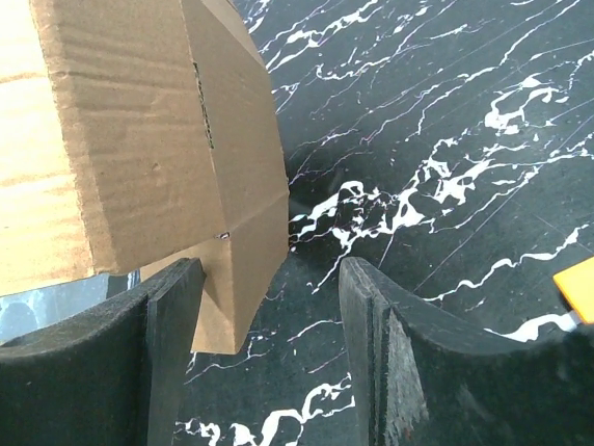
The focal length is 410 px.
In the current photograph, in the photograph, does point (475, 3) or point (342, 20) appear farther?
point (342, 20)

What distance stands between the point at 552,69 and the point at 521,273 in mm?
132

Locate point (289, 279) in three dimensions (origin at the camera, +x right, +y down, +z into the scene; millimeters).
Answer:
(-6, 44, 320)

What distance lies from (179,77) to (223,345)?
0.333ft

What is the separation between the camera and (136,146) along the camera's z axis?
0.113 meters

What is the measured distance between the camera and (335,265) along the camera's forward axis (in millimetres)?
298

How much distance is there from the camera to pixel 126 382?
0.088 metres

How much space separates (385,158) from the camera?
305 millimetres

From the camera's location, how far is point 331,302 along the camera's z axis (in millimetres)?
289

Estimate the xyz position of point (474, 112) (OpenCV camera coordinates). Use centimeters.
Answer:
(11.9, -7.4, 27.4)

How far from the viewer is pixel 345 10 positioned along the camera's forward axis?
400 mm

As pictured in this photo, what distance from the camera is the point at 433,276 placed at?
25.1 cm

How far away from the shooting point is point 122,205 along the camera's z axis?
0.106 metres

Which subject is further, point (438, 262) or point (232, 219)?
point (438, 262)

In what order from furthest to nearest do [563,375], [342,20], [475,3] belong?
[342,20]
[475,3]
[563,375]

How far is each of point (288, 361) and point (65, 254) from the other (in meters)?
0.221

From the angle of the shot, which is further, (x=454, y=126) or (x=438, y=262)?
(x=454, y=126)

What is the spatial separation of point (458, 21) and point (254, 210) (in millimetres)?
235

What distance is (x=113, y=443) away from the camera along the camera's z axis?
81 mm

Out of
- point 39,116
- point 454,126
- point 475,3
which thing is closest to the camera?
point 39,116

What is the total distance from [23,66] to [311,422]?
0.822 feet

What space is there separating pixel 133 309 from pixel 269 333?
0.745 ft

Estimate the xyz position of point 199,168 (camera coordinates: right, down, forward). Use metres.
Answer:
(-0.034, -0.019, 0.142)
